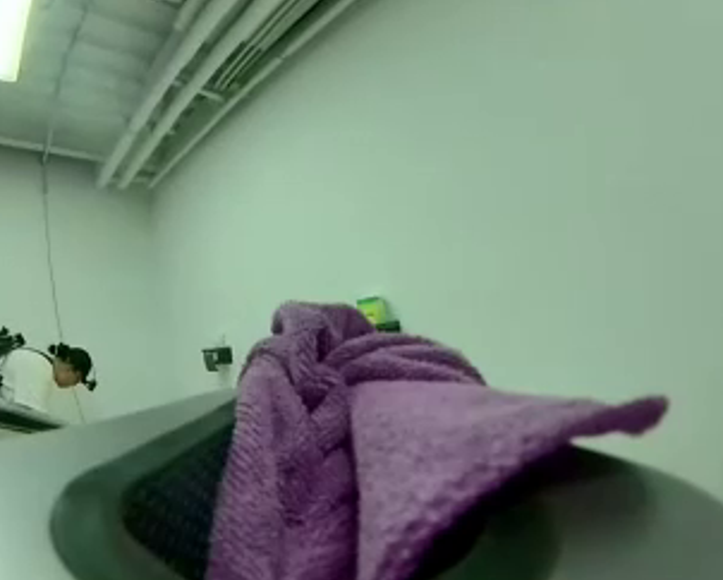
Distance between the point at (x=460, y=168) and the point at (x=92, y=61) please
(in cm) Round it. Estimated: 228 centimeters.
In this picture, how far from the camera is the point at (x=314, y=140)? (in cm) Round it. Close to 159 centimeters.
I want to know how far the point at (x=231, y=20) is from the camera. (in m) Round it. About 1.39 meters.
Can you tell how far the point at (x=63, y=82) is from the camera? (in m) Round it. It's roughly 1.64 meters from the lens.
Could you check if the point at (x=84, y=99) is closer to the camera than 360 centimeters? Yes
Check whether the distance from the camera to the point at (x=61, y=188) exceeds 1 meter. Yes
